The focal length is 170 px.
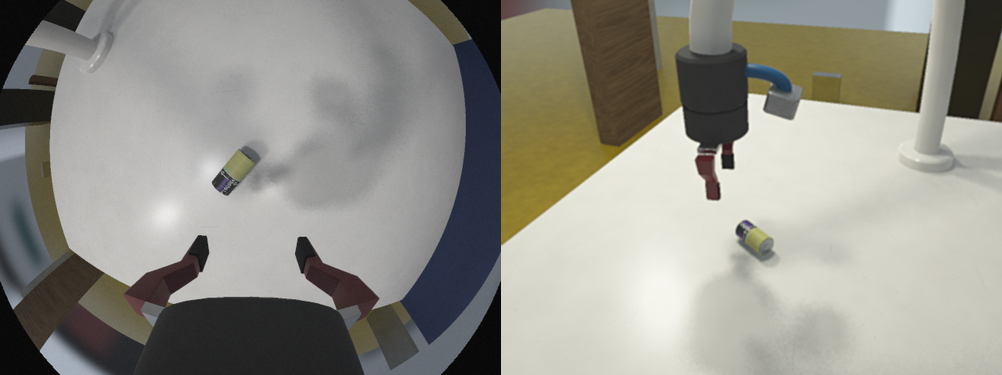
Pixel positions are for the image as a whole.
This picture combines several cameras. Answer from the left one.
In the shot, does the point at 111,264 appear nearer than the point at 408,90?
No

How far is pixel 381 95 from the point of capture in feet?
0.54

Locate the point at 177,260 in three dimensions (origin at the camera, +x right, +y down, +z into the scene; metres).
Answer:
(-0.123, 0.124, 0.246)

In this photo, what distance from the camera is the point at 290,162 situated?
0.20m

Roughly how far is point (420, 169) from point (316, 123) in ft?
0.78

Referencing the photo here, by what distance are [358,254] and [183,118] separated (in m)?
0.35

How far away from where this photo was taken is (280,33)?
0.495 feet

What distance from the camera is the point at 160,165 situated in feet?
0.67

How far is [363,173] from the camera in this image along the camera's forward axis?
198mm

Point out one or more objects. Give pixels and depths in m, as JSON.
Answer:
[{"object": "battery", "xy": [234, 172], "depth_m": 0.177}]

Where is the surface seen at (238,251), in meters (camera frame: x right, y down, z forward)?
(-0.017, 0.096, 0.235)

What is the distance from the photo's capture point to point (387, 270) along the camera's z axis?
0.820 ft

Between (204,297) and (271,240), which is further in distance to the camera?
(204,297)

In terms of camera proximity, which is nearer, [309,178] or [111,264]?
[309,178]

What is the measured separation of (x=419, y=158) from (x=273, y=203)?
0.29 metres

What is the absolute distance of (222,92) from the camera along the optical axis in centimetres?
17.8

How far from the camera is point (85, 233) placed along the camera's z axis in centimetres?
25.1

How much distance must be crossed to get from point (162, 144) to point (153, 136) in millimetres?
20
